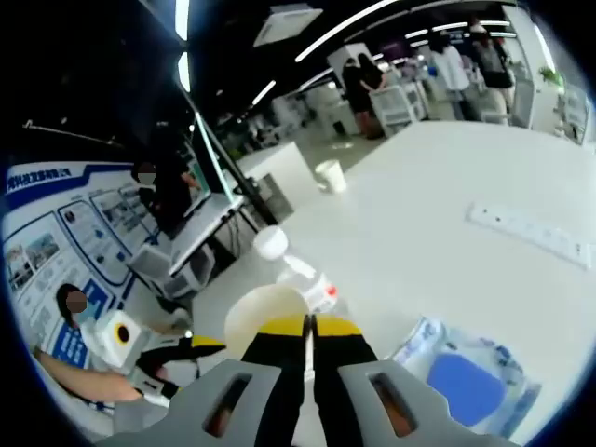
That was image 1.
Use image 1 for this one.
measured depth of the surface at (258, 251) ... 18.0 cm
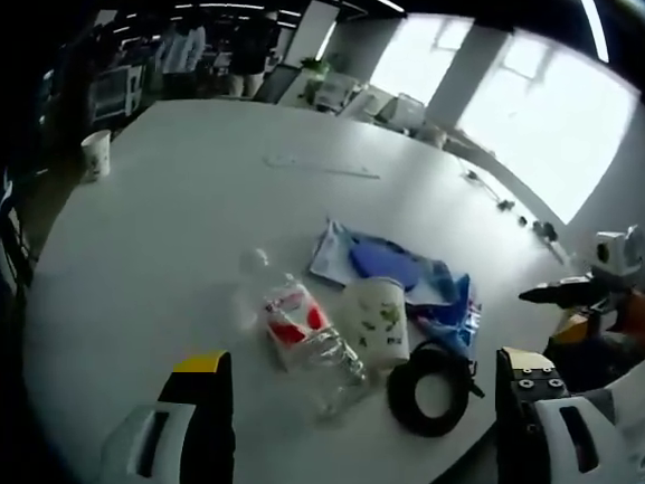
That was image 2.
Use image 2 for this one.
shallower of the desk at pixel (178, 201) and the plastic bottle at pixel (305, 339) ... the plastic bottle
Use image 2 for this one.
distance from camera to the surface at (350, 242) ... 34.8 cm
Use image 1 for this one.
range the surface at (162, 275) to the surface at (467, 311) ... 169.6 cm
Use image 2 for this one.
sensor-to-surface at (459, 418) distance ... 18.1 cm
